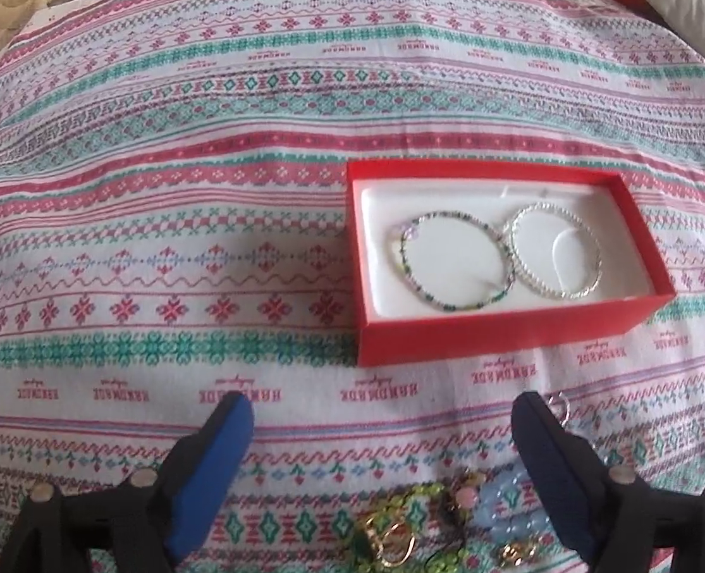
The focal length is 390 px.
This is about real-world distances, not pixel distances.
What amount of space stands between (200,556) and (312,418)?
0.093 metres

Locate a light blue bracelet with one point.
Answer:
(505, 503)

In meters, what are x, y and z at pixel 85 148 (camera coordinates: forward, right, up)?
(0.258, -0.228, 0.117)

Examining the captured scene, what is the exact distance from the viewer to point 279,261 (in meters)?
0.217

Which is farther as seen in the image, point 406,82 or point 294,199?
point 406,82

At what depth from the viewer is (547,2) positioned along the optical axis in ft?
1.215

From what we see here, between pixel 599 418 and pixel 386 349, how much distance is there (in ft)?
0.450

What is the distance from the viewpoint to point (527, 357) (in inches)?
8.09

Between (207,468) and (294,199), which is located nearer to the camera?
(207,468)

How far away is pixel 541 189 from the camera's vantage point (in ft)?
0.687

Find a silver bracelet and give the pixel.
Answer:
[561,296]

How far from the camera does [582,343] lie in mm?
207

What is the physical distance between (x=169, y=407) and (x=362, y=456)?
100mm

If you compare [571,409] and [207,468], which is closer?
[207,468]

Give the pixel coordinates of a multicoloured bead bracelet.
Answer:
(453, 307)

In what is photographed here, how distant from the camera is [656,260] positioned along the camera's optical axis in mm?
176

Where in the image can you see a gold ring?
(393, 541)

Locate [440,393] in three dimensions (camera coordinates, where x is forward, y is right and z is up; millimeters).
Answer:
(194, 45, -56)

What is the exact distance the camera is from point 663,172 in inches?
10.92

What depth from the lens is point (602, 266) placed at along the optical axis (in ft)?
0.635

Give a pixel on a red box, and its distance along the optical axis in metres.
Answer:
[510,331], 0.173 metres

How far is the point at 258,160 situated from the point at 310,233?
68 mm
